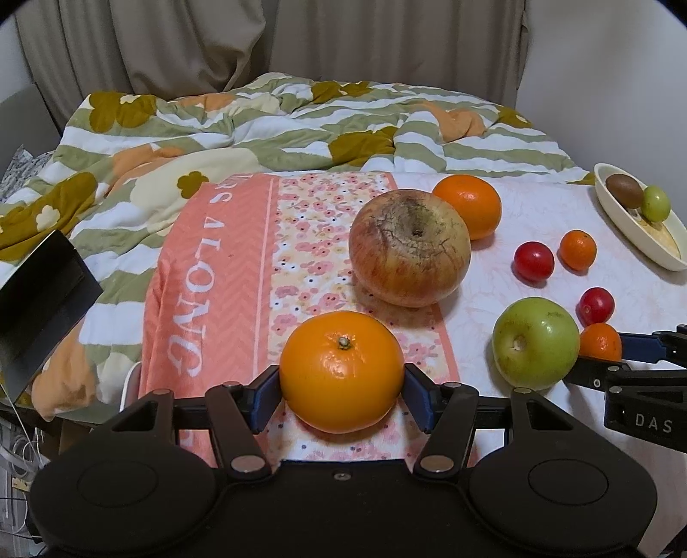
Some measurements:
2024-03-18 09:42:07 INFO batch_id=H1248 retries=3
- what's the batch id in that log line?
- the batch id is H1248.
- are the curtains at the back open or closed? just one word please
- closed
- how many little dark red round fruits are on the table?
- there are two of them.
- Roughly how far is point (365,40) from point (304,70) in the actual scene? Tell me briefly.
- The segment joining point (365,40) and point (304,70) has a length of 28.5 centimetres.
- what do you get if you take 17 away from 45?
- 45 minus 17 is 28.
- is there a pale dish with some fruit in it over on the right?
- yes, there is.
